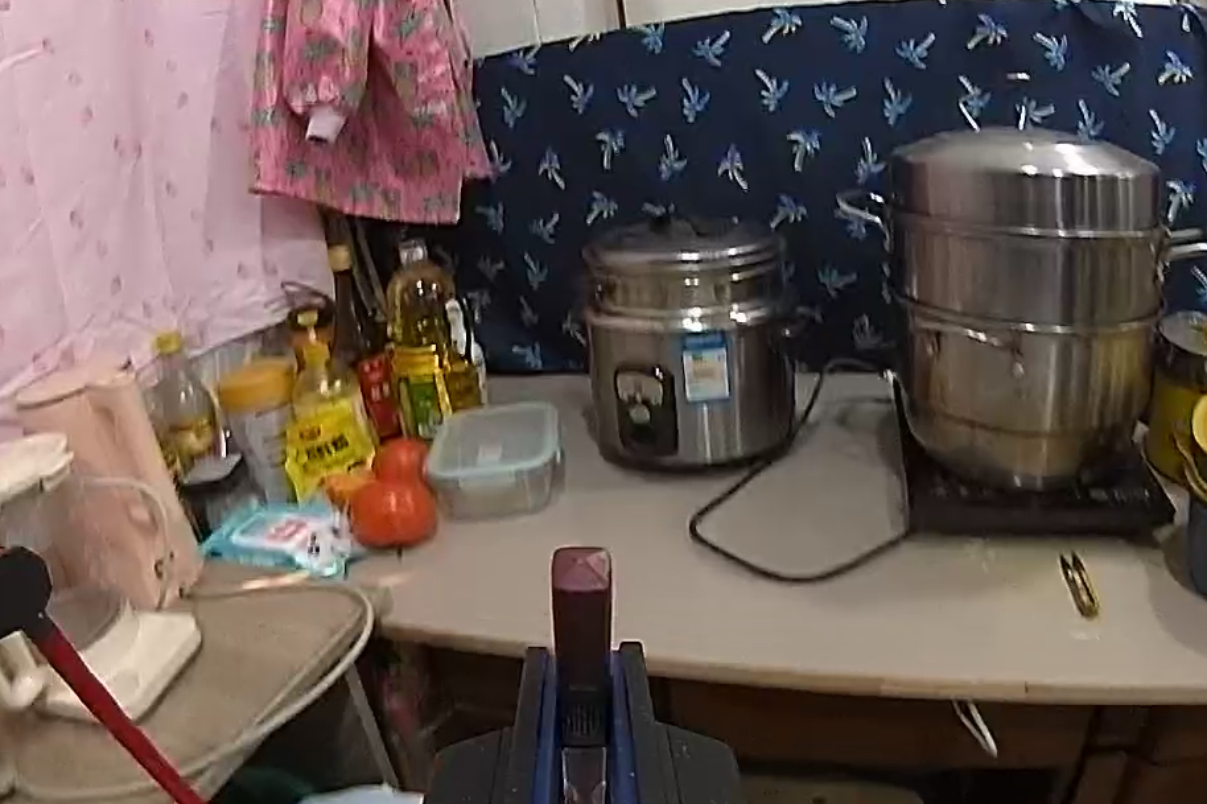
In this photo, the way the rice cooker must go, left or right, to reach the lidded box at column 497, row 458 is left.
The steel steamer pot at column 1025, row 306 sits, compared with the rice cooker, to the right in the photo.
the on-screen vertical direction for getting the steel steamer pot at column 1025, row 306 to the lidded box at column 497, row 458 is down
